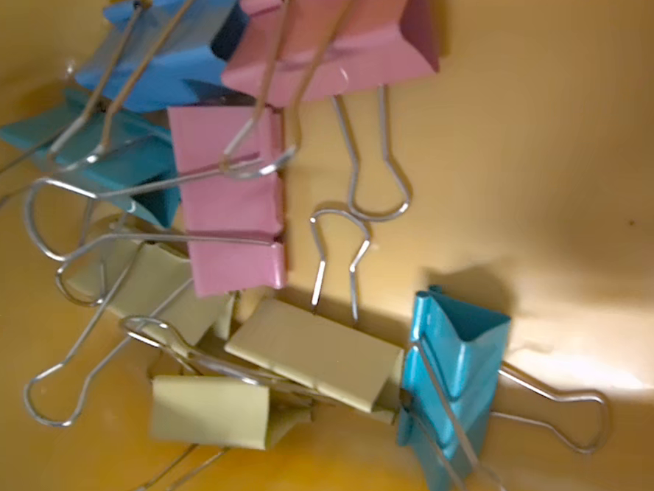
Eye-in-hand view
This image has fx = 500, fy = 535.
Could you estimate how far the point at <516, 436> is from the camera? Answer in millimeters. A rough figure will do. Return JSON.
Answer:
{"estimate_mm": 136}
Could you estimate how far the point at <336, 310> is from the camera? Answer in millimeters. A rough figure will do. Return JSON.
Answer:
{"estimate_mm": 163}
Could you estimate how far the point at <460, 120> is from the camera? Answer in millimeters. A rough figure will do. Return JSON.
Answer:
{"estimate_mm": 126}
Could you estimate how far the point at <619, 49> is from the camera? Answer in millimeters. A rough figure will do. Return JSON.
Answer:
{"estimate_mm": 102}
